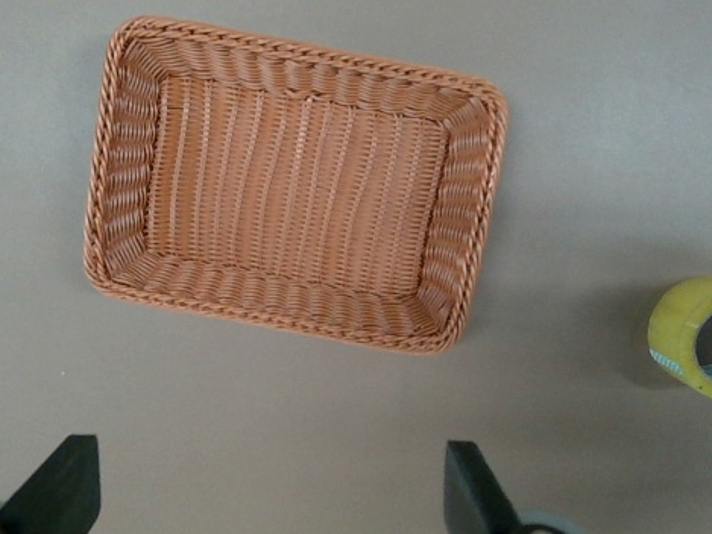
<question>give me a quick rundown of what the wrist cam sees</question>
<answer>An empty brown woven basket with a braided rim sits on a plain grey surface. A yellow ring-shaped object, like a roll of tape, is partly cut off at the right edge. Two dark gripper fingers show at the bottom of the frame.</answer>
<question>Guess how far point (645, 72) is from the lens. Roughly is fine.</question>
<answer>22 inches.</answer>
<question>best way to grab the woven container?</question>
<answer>Pinch one side wall at the braided rim, with one finger inside and one outside, and lift gently.</answer>
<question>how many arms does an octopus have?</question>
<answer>An octopus has eight arms.</answer>
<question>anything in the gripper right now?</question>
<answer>No, the fingers are apart with nothing between them.</answer>
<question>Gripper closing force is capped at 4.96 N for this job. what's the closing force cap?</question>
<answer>4.96 N</answer>
<question>Kindly provide the distance between the basket @ (293, 184) and point (278, 97). Roughly is fine.</question>
<answer>3 inches.</answer>
<question>How far off is the basket @ (293, 184) from whoever took this picture? Roughly is fine.</question>
<answer>22 inches.</answer>
<question>i need the depth for point (278, 97)
Roughly is fine.</question>
<answer>22 inches.</answer>
